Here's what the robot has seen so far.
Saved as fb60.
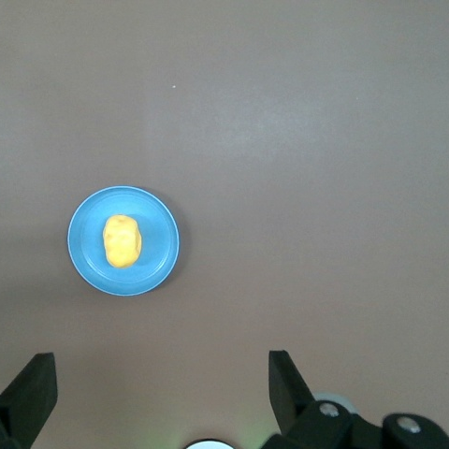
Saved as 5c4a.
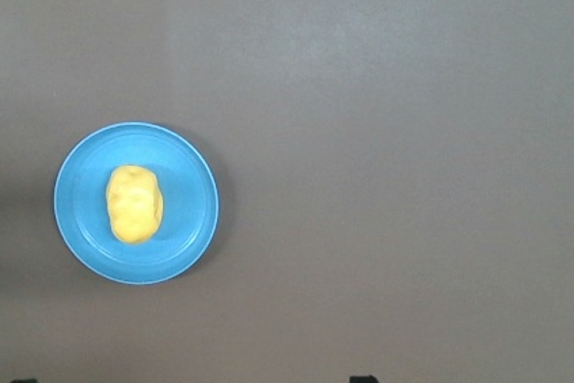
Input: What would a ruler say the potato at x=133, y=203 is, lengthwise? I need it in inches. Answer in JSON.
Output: {"value_in": 3.5}
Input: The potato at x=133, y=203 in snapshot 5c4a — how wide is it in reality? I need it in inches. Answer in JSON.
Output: {"value_in": 2.5}
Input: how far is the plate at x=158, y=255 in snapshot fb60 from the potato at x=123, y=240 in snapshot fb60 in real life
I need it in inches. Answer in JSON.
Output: {"value_in": 3.1}
